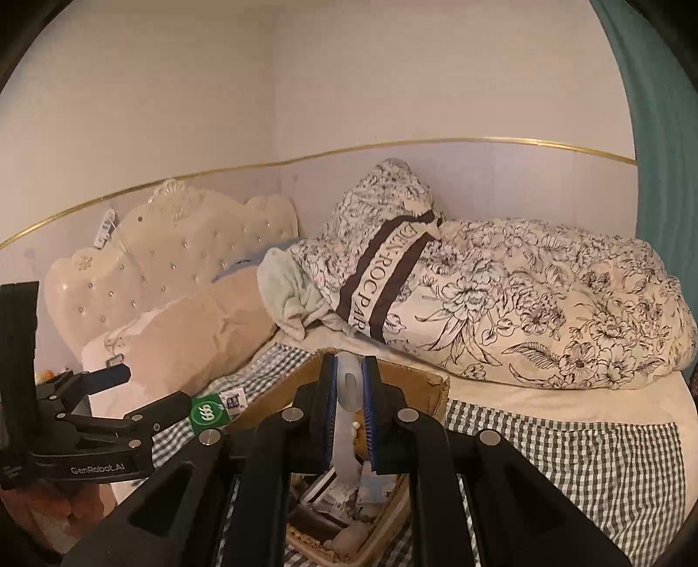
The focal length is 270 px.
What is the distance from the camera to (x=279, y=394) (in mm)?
383

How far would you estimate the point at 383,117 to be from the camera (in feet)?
3.835

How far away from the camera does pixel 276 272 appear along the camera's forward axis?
81.1cm

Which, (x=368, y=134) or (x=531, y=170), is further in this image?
(x=368, y=134)

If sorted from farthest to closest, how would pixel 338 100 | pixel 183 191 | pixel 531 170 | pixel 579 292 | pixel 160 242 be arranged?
pixel 338 100
pixel 183 191
pixel 160 242
pixel 531 170
pixel 579 292

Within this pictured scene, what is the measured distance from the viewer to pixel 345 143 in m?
1.357

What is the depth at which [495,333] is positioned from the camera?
1.579ft

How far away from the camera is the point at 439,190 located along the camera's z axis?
1156 millimetres

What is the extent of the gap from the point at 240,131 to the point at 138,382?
1534mm

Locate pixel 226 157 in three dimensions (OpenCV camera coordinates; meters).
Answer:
(-0.736, -0.820, 1.363)

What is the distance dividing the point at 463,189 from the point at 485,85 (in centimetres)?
53.4

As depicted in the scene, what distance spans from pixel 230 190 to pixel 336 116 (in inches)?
29.86

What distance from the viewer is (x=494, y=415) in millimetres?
421

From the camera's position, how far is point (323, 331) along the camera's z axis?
31.16 inches

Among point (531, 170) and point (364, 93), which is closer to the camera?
point (531, 170)

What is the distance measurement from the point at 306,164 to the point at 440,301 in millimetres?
1394

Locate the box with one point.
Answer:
[419, 384]

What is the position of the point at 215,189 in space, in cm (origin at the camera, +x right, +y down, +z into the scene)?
(-76.5, -59.6, 134.0)
